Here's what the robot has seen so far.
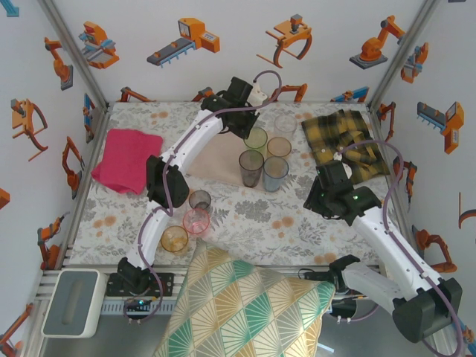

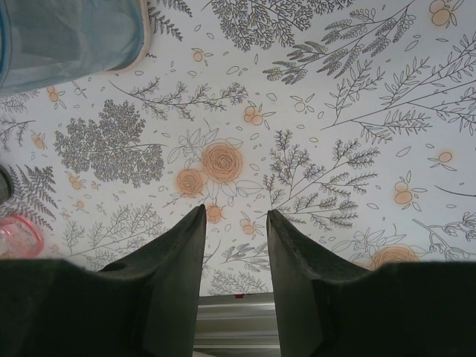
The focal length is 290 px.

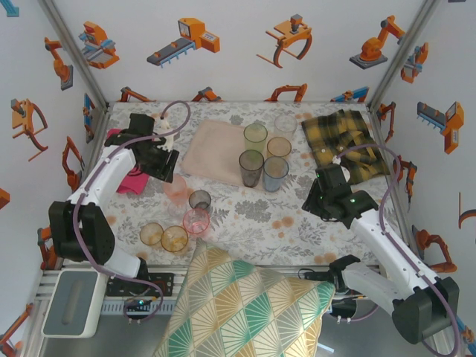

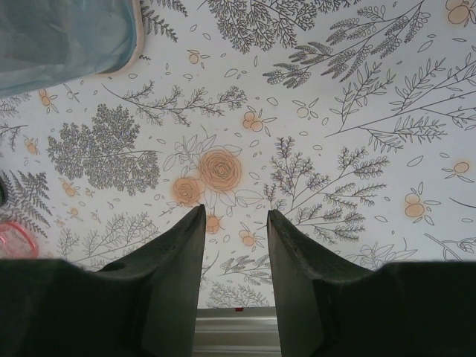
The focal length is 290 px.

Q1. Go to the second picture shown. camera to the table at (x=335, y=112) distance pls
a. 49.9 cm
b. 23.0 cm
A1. b. 23.0 cm

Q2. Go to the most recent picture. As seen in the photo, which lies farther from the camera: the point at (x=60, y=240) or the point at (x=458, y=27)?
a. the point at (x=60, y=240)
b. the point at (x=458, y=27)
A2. a. the point at (x=60, y=240)

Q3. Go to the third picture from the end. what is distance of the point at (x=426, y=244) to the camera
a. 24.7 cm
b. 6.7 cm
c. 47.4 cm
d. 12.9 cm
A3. a. 24.7 cm

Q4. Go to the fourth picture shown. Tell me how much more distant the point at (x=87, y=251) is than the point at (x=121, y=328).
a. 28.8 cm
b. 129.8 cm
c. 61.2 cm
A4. a. 28.8 cm

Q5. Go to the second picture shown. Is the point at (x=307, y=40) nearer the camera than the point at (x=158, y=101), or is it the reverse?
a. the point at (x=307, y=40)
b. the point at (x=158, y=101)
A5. a. the point at (x=307, y=40)

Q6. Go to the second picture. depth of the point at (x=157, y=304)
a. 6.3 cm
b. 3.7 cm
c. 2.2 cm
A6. a. 6.3 cm

